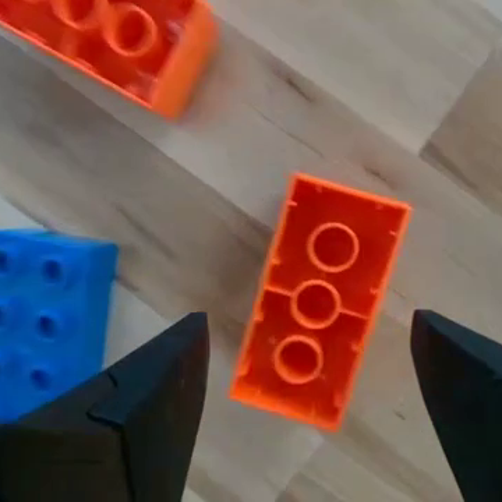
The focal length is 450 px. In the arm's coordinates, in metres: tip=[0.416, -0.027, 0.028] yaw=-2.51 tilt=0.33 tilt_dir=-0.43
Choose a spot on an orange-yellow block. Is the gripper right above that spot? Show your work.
Orange-yellow block: pixel (342, 223)
Where the gripper would land: (317, 318)
Error right in the image ≈ 0.007 m
Error up in the image ≈ 0.026 m
Image right, in the arm's axes = (cos(yaw), sin(yaw)) = (cos(-2.51), sin(-2.51)) = (-0.807, -0.590)
Image up, in the arm's axes = (-sin(yaw), cos(yaw)) = (0.590, -0.807)
Move = error right × image right + error up × image up = 0.007 × (-0.807, -0.590) + 0.026 × (0.590, -0.807) = (0.010, -0.025) m
Goal = tip + move = (0.416, -0.027) + (0.010, -0.025) = (0.426, -0.052) m
Distance to move = √(0.010² + (-0.025)²) = 0.027 m
Lined up (within 0.02 m)? 0.027 ≥ 0.02, so no
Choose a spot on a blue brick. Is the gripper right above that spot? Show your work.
Blue brick: pixel (42, 320)
Where the gripper would land: (317, 318)
Error right in the image ≈ -0.080 m
Error up in the image ≈ -0.003 m
Image right, in the arm's axes = (cos(yaw), sin(yaw)) = (cos(-2.51), sin(-2.51)) = (-0.807, -0.590)
Image up, in the arm's axes = (-sin(yaw), cos(yaw)) = (0.590, -0.807)
Move = error right × image right + error up × image up = -0.080 × (-0.807, -0.590) + (-0.003) × (0.590, -0.807) = (0.063, 0.050) m
Goal = tip + move = (0.416, -0.027) + (0.063, 0.050) = (0.479, 0.023) m
Distance to move = √(0.063² + 0.050²) = 0.080 m
Lined up (within 0.02 m)? 0.080 ≥ 0.02, so no
